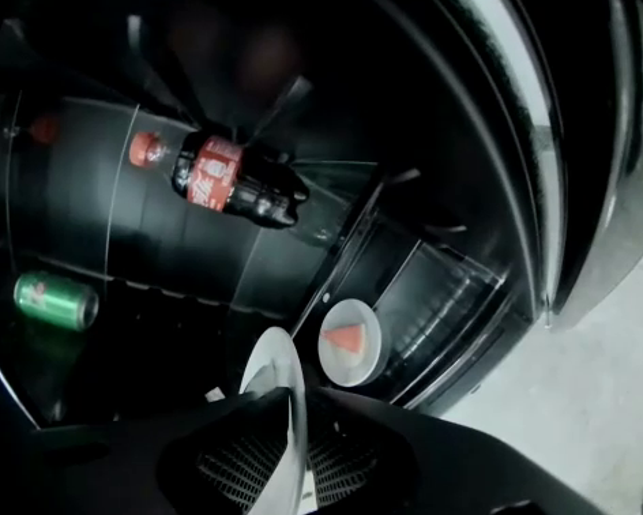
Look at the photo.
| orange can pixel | Orange can not found. |
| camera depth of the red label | 5.4 inches. |
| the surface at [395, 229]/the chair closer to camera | No chair in view. |
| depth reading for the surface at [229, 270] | 13.1 inches. |
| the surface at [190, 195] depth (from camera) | 5.6 inches. |
